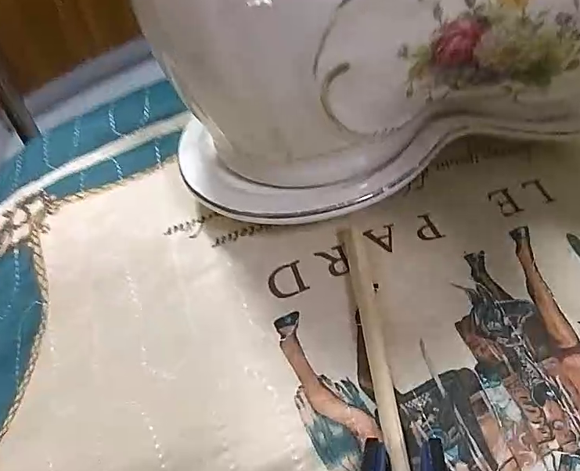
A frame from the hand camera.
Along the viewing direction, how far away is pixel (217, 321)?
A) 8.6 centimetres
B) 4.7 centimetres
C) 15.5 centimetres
C
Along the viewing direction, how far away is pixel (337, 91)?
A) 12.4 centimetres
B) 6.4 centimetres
A
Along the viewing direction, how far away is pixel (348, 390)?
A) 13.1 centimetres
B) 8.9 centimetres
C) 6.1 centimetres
A
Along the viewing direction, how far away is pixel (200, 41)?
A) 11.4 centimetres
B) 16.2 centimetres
A
